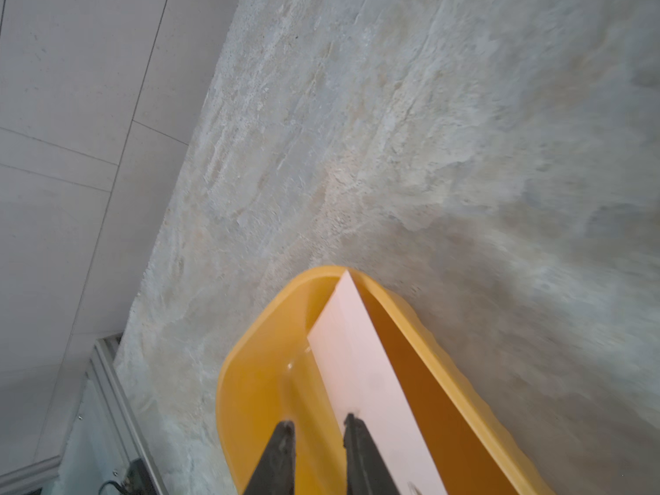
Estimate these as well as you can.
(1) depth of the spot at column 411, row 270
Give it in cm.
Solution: The depth is 21.0 cm.
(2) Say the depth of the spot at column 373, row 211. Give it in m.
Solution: Somewhere near 0.231 m.
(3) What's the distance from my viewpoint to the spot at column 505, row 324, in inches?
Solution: Estimated at 7.0 in.
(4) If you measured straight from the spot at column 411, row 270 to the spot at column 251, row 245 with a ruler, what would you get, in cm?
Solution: roughly 17.1 cm
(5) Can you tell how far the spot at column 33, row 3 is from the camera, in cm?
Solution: Looks like 29.7 cm.
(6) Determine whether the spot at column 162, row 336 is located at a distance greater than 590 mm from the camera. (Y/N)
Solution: N
